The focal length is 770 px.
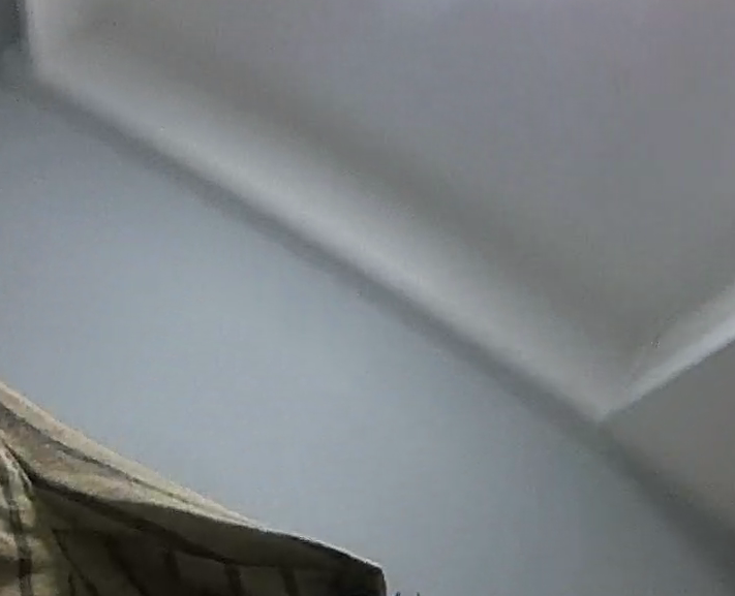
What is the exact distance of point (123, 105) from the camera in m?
2.25

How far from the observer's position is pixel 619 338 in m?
2.26

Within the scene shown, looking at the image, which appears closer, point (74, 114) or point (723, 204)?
point (723, 204)

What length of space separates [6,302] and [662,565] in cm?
210.1

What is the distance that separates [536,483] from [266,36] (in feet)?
4.96

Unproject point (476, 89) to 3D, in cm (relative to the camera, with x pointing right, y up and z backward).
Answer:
(26.6, 53.1, -185.6)

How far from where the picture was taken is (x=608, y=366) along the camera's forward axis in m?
2.27

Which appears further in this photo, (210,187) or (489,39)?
(210,187)

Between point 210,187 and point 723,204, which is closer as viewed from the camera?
point 723,204

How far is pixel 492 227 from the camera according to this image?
2181mm

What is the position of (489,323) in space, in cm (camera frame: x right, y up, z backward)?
(36.0, -7.3, -223.4)

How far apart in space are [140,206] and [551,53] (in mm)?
1236

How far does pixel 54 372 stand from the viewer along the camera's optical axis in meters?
1.87

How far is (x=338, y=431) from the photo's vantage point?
2046 millimetres

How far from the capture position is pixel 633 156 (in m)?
1.76

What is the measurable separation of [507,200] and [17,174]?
1.44 metres

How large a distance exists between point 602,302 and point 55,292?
1560 mm

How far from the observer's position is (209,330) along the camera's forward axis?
2066 millimetres

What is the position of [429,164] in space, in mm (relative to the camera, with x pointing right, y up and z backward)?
(171, 379, -2123)

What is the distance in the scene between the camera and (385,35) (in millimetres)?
1860

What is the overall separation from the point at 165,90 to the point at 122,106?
15.1 centimetres
